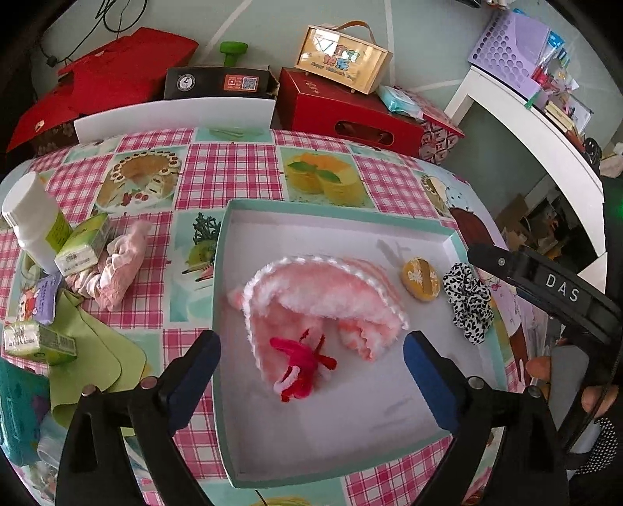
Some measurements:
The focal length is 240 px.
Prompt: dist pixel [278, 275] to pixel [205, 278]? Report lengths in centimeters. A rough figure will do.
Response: 8

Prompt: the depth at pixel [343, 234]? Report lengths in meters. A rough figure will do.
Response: 0.26

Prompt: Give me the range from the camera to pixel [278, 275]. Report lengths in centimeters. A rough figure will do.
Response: 15

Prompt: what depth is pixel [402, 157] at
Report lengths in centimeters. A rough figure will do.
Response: 41

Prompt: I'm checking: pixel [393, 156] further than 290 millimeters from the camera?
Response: Yes.

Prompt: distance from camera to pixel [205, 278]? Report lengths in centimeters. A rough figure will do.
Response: 19

